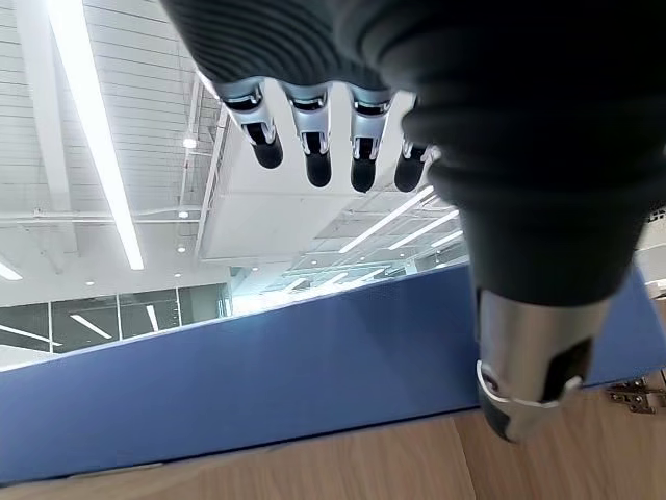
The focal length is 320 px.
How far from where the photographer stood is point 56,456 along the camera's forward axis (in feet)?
0.52

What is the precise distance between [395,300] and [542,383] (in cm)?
5.0

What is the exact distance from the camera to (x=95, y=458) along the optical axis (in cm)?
15.3

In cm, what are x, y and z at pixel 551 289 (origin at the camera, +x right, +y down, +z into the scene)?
(3.7, 0.4, 5.7)

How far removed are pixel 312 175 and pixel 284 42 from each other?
121mm

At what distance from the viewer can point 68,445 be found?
0.518ft

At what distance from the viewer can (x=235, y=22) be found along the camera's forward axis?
6.7 centimetres

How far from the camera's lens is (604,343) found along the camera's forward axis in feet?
0.33

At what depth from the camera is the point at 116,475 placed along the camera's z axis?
0.13 m

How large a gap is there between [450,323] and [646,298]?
63 mm

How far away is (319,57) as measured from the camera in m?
0.07

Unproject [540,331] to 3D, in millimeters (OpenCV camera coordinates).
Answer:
(39, 13, 65)

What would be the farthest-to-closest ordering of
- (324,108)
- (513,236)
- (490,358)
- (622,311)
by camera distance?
(324,108) → (622,311) → (490,358) → (513,236)

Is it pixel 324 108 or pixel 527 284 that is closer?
pixel 527 284

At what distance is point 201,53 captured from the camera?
76 mm

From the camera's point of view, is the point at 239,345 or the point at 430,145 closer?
the point at 430,145

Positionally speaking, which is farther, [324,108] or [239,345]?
[324,108]

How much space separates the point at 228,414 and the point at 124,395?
4.6cm

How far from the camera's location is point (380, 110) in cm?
14.4

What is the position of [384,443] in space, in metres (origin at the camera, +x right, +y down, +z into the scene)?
(0.061, 0.247, 0.461)

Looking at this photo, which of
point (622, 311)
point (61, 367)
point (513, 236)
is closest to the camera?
point (513, 236)

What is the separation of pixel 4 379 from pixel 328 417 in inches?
5.27

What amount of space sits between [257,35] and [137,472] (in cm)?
14.3
